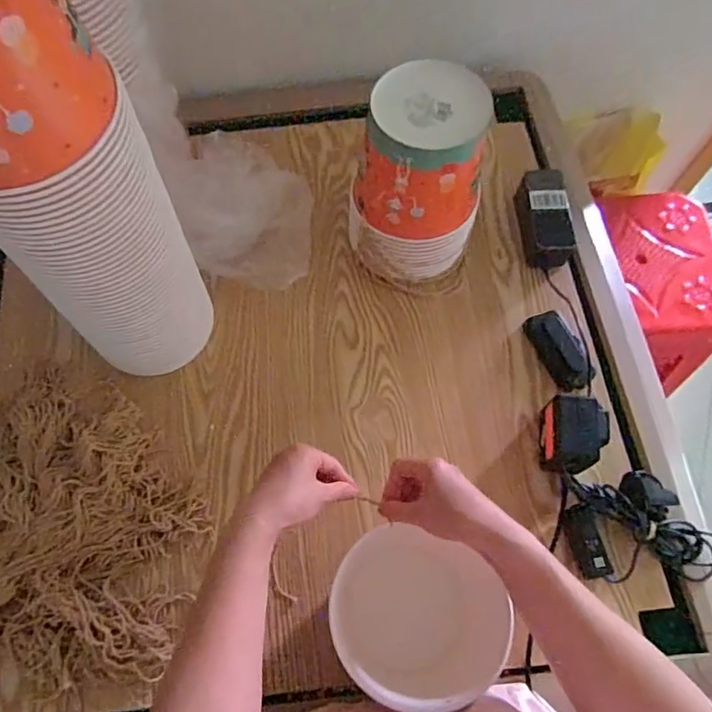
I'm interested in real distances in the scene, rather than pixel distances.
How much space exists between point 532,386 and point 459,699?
1.257 feet

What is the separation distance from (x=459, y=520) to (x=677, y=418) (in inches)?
54.82

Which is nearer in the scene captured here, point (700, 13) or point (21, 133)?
point (21, 133)

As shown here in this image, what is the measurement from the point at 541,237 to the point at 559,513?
14.63 inches

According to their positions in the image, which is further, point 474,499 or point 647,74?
point 647,74

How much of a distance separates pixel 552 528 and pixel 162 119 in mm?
660

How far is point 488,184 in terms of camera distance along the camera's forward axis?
851 mm

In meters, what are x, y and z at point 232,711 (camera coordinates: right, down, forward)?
(-0.090, 0.259, 0.380)

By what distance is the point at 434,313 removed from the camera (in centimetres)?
76.1

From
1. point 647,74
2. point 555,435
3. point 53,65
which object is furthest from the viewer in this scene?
point 647,74

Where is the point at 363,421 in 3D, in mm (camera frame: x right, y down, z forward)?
(8, 85, 695)

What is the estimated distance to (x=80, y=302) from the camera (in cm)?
58.8

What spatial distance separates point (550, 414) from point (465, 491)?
23.0cm

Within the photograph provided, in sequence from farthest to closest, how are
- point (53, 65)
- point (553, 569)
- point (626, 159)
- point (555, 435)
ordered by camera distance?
point (626, 159) > point (555, 435) > point (553, 569) > point (53, 65)

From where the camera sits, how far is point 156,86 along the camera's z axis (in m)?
0.65

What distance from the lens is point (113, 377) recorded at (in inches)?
27.59

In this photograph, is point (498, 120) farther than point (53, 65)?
Yes

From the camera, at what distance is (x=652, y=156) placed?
1186 millimetres

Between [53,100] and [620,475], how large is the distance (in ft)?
2.17

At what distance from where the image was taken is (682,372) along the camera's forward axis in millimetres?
1048

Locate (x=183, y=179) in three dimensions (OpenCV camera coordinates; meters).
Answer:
(-0.216, -0.217, 0.692)

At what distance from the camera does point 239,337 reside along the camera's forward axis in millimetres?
734

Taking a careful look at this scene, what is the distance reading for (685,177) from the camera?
1352 millimetres
